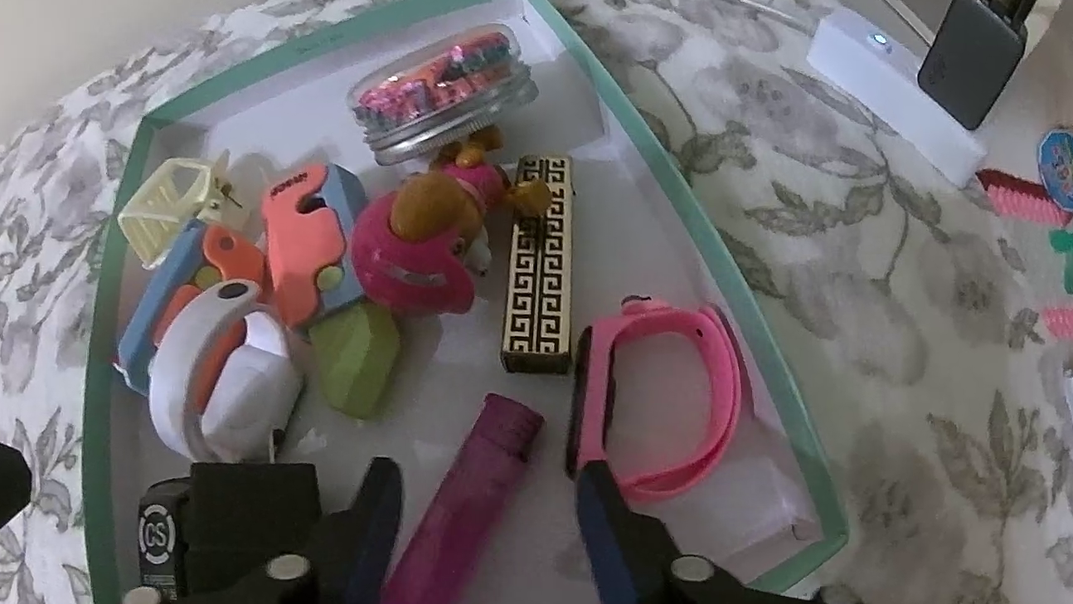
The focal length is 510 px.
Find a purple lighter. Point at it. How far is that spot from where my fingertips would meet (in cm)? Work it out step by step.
Where the fingertips would meet: pixel (488, 478), depth: about 12.9 cm
Purple lighter: pixel (435, 567), depth: about 13.2 cm
Forward = object depth - fingertip depth = 13.2 - 12.9 = 0.3 cm
Right of the fingertips: about -1.5 cm
Down from the fingertips: about 2.7 cm
Straight-line distance = sqrt(forward^2 + right^2 + down^2) = sqrt(0.3^2 + (-1.5)^2 + 2.7^2) = 3.1 cm
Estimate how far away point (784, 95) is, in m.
0.20
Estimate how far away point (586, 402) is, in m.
0.14
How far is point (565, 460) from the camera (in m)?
0.14
